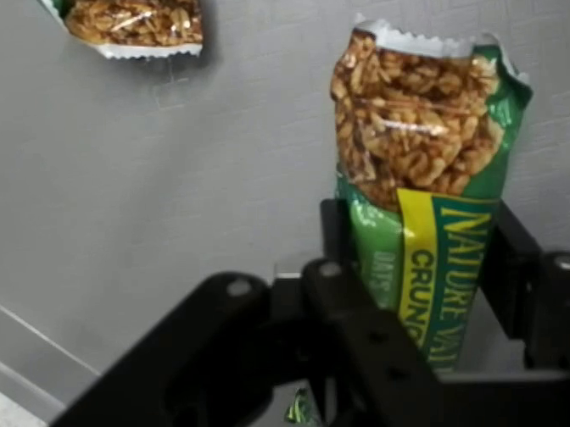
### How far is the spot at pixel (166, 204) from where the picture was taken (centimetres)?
Along the camera's viewing axis, the spot at pixel (166, 204) is 23.1 cm out.

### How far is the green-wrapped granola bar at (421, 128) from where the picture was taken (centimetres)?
Along the camera's viewing axis, the green-wrapped granola bar at (421, 128) is 13.6 cm out.

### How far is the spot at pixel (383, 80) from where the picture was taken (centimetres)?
Along the camera's viewing axis, the spot at pixel (383, 80) is 13.8 cm out.

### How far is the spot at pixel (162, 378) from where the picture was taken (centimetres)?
Along the camera's viewing axis, the spot at pixel (162, 378) is 9.8 cm out.

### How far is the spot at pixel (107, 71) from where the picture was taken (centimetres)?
Along the camera's viewing axis, the spot at pixel (107, 71) is 22.1 cm out.

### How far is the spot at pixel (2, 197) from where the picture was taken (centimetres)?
Along the camera's viewing axis, the spot at pixel (2, 197) is 24.3 cm out.

